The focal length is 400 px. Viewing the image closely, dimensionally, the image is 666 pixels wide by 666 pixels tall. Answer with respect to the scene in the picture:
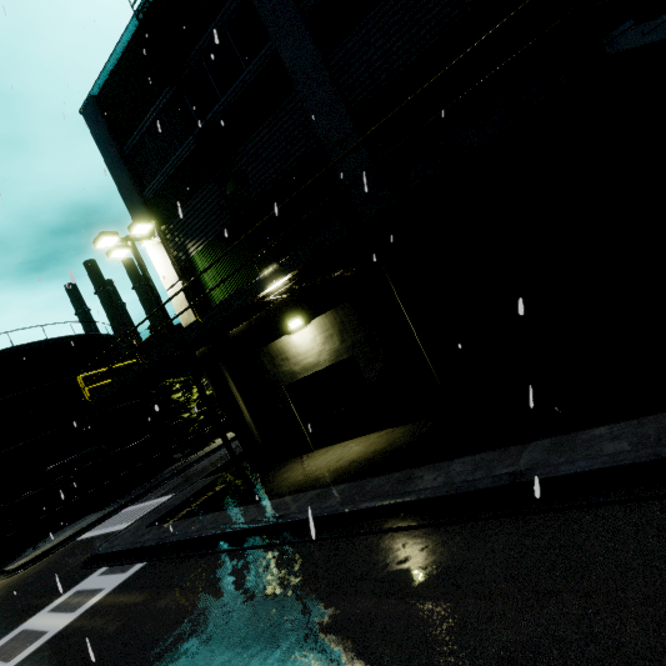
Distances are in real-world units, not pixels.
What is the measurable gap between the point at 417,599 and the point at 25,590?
1650 centimetres

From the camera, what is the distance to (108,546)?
13283 millimetres

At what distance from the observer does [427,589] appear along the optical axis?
186 inches

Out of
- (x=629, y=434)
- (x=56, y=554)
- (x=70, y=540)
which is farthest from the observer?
(x=70, y=540)

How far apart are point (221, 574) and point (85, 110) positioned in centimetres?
1644

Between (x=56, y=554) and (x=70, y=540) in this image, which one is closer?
(x=56, y=554)

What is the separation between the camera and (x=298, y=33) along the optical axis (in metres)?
10.4

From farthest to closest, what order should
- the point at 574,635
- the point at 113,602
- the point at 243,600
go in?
the point at 113,602
the point at 243,600
the point at 574,635

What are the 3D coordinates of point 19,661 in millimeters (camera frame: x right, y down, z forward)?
(-6675, 7005, 7873)

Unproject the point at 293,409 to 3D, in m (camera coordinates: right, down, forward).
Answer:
(-1.37, 2.60, 13.21)

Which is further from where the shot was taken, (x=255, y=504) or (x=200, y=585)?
(x=255, y=504)

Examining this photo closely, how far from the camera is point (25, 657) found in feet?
26.0

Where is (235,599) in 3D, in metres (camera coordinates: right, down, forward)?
(-1.66, 4.52, 6.48)

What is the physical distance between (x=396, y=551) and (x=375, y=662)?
1.88 meters

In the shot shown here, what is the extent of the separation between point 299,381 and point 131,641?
785 cm

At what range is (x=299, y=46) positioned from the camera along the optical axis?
10.4 metres

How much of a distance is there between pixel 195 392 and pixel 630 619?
39152 millimetres

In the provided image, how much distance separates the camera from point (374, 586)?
5211mm

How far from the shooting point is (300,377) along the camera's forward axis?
42.0ft

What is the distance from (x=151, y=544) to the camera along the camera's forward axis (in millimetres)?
11004

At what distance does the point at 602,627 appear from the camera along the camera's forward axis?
11.0 ft

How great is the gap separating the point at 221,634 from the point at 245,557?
229 centimetres

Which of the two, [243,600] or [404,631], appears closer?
[404,631]
